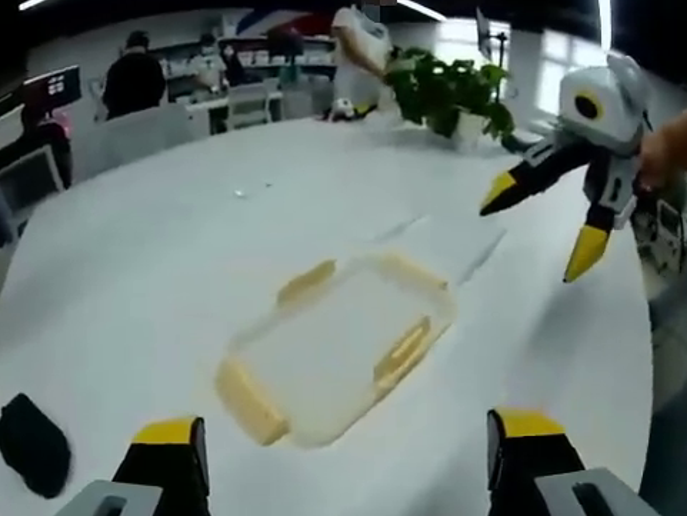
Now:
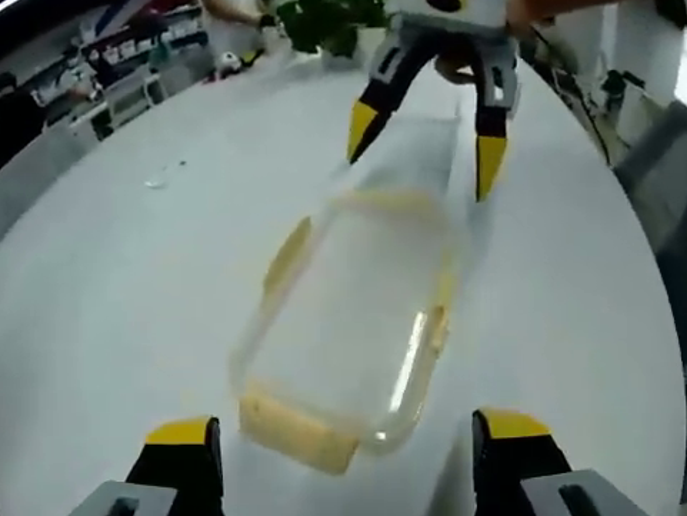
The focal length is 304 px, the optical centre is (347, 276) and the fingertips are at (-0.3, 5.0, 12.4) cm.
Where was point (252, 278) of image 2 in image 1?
[270, 287]
